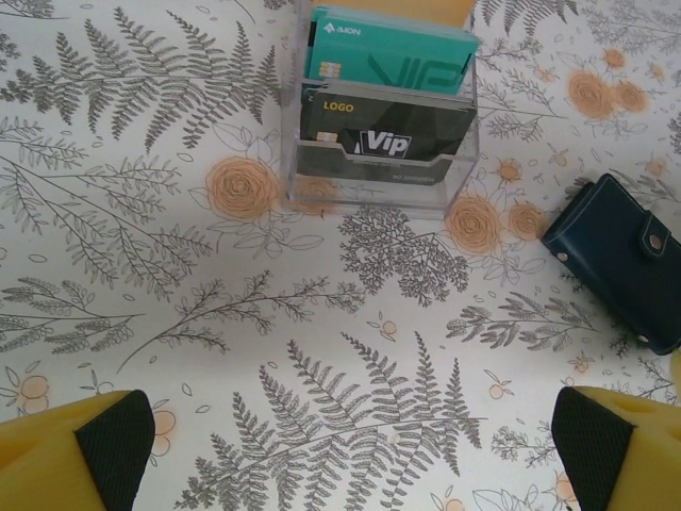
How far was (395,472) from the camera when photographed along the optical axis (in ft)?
0.70

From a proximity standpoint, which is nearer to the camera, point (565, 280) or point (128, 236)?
point (128, 236)

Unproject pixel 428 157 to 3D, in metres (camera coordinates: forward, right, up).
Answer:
(0.244, 0.049, 0.058)

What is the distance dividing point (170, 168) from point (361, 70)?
11.9cm

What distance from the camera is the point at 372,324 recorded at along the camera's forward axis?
23.4 cm

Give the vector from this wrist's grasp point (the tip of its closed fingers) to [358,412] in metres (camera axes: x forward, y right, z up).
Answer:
(0.124, 0.005, -0.048)

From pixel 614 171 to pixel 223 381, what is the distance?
0.32 meters

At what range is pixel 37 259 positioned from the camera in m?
0.20

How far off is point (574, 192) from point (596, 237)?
0.155 ft

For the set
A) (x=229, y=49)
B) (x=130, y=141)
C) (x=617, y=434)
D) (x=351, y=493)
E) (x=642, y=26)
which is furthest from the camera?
(x=642, y=26)

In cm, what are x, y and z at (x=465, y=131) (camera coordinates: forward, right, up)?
(23.4, 6.9, 7.0)

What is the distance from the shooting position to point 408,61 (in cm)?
22.6

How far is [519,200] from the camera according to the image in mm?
285

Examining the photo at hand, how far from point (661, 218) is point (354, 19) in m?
0.27

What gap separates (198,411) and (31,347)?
0.270ft

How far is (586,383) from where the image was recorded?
0.26 meters

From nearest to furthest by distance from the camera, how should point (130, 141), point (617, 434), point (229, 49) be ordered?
point (617, 434) → point (130, 141) → point (229, 49)

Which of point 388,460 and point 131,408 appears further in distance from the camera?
point 388,460

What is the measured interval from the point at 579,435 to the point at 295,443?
153 millimetres

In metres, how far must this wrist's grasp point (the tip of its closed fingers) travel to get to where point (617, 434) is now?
0.05

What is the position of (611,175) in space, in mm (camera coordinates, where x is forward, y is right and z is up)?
(288, 187, 57)

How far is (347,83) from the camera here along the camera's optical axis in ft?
0.69

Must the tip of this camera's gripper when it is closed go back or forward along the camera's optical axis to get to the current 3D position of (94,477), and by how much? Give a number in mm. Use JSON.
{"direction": "back", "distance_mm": 19}

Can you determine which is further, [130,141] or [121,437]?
[130,141]

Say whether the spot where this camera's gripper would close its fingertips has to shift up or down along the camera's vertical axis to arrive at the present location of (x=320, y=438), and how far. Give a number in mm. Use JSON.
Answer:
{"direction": "down", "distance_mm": 58}

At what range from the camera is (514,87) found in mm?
316

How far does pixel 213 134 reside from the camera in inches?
9.63
